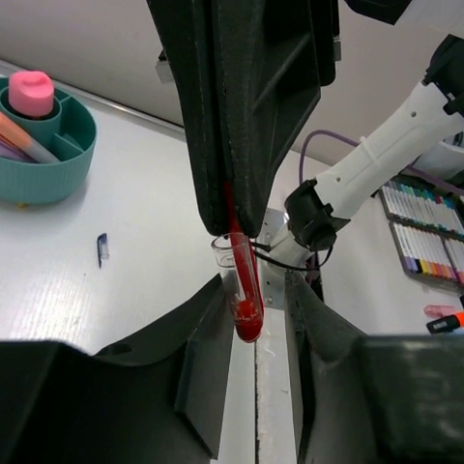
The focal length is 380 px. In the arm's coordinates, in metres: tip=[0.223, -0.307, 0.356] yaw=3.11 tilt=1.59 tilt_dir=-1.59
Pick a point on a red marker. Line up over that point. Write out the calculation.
Red marker: at (246, 314)
Where the gripper would land: (126, 454)
Error right in the image ≈ -0.009 m, after correcting for the viewing angle (in raw pixels, the point is right of the landing spot)
Error up in the image ≈ -0.024 m, after correcting for the viewing angle (in raw pixels, the point is above the landing spot)
Image right, in the arm's axes = (cos(yaw), sin(yaw)) = (cos(3.11), sin(3.11)) = (-1.000, 0.032)
Image up, in the arm's axes = (-sin(yaw), cos(yaw)) = (-0.032, -1.000)
Move = error right * image right + error up * image up = -0.009 * (-1.000, 0.032) + (-0.024) * (-0.032, -1.000) = (0.010, 0.024) m
Target = tip + move = (0.223, -0.307) + (0.010, 0.024) = (0.233, -0.283) m
Distance to move = sqrt(0.010^2 + 0.024^2) = 0.026 m
Lined up already (within 0.02 m)? 0.026 >= 0.02, so no
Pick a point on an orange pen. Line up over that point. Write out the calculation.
Orange pen: at (20, 134)
Where the gripper would land: (126, 454)
Error right in the image ≈ -0.196 m
Error up in the image ≈ 0.266 m
Image right, in the arm's axes = (cos(yaw), sin(yaw)) = (cos(3.11), sin(3.11)) = (-1.000, 0.032)
Image up, in the arm's axes = (-sin(yaw), cos(yaw)) = (-0.032, -1.000)
Move = error right * image right + error up * image up = -0.196 * (-1.000, 0.032) + 0.266 * (-0.032, -1.000) = (0.187, -0.272) m
Target = tip + move = (0.223, -0.307) + (0.187, -0.272) = (0.410, -0.579) m
Distance to move = sqrt(0.187^2 + (-0.272)^2) = 0.330 m
Lined up already (within 0.02 m)? 0.330 >= 0.02, so no
